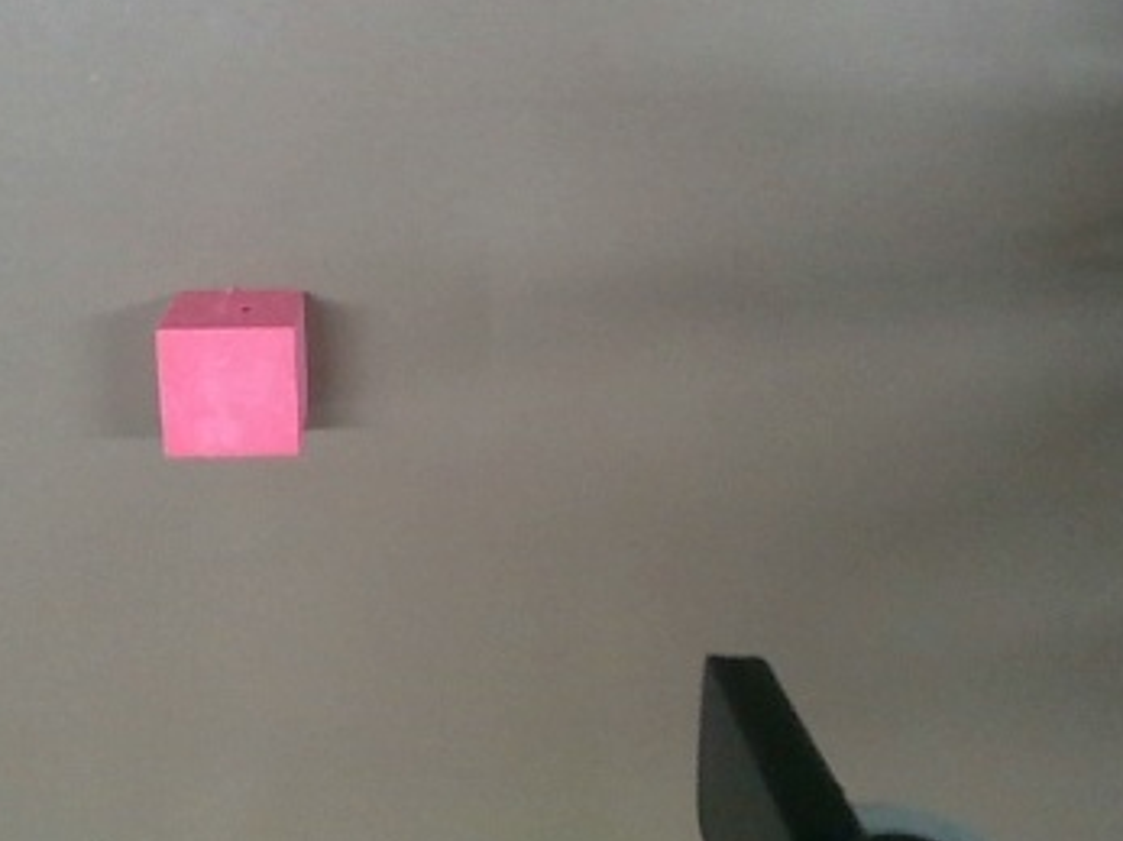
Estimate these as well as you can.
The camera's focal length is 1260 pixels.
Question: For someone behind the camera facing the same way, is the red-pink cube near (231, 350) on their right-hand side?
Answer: no

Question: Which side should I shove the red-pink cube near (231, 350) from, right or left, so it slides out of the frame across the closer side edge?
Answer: right

